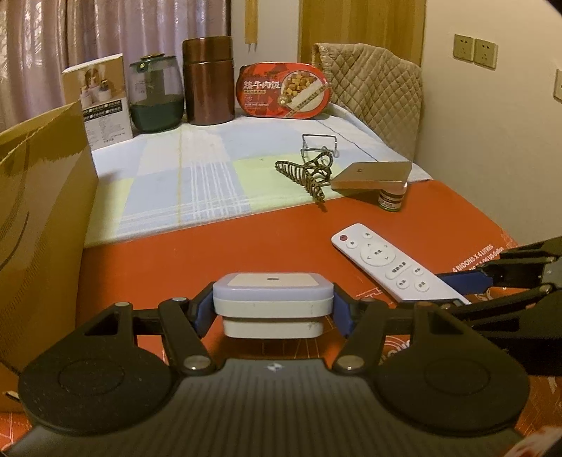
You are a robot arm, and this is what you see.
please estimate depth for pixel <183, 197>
29.7 cm.

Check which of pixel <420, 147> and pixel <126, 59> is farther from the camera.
I'd go with pixel <126, 59>.

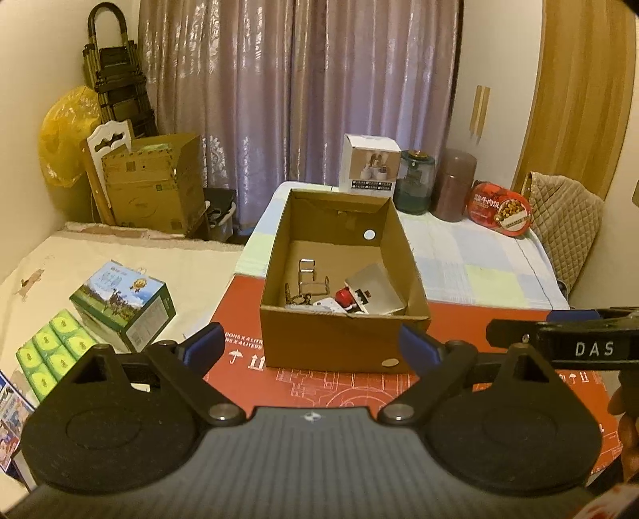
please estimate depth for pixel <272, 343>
38.0 cm.

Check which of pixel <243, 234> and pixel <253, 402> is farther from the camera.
I'd go with pixel <243, 234>.

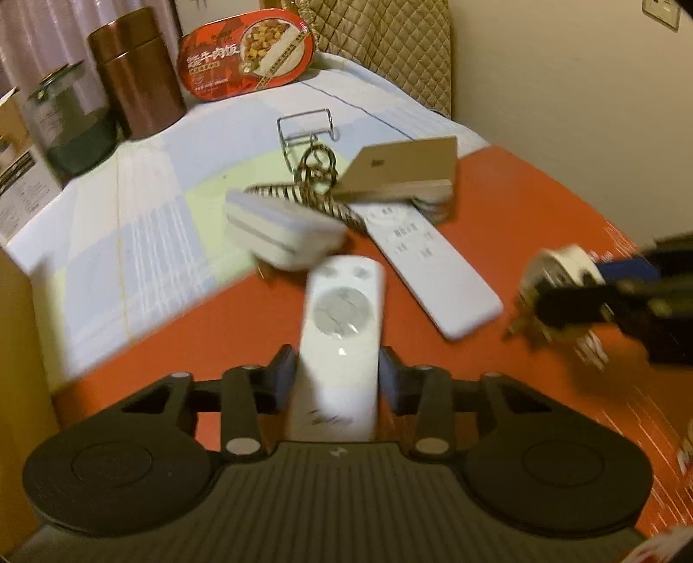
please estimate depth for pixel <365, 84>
40.0 cm.

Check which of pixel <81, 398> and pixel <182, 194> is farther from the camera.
I'd go with pixel <182, 194>.

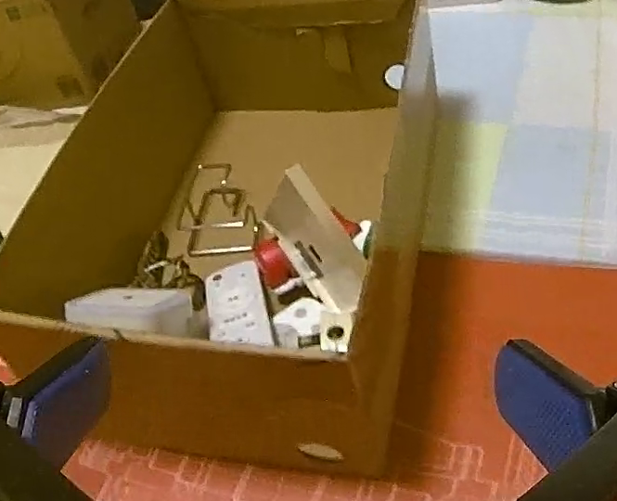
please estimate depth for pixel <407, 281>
41.6 cm.

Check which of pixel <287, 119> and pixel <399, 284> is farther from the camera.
I'd go with pixel <287, 119>.

